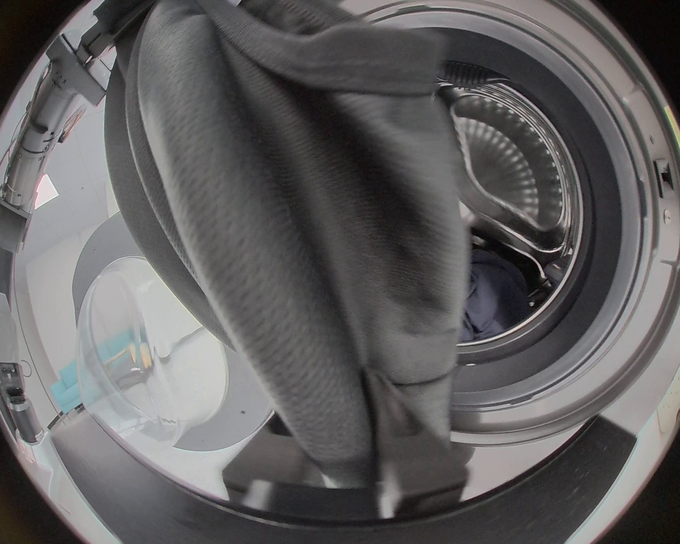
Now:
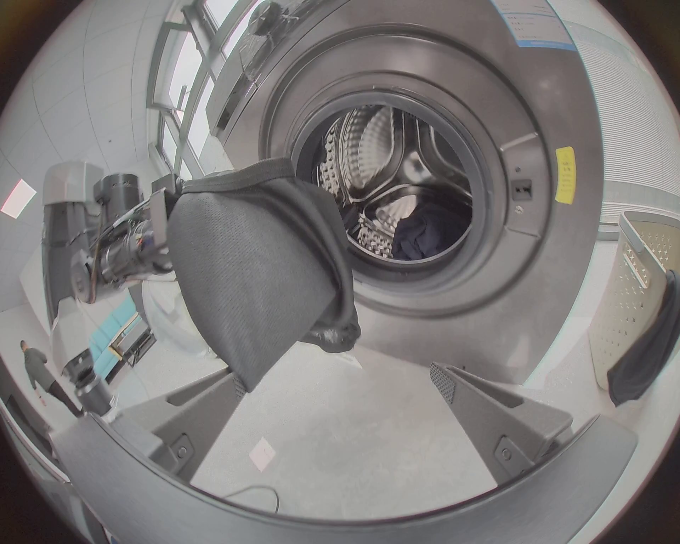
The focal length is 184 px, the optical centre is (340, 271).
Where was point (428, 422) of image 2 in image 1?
out of view
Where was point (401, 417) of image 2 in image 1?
out of view
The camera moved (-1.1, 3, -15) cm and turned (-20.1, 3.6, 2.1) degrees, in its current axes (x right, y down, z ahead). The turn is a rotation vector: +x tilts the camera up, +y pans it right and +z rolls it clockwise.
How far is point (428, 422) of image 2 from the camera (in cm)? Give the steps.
Match in image 1: out of view, so can't triangulate
Depth by eye ≈ 34.1 cm
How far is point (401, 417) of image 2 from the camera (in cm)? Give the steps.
Match in image 1: out of view, so can't triangulate
Depth by eye ≈ 38.1 cm
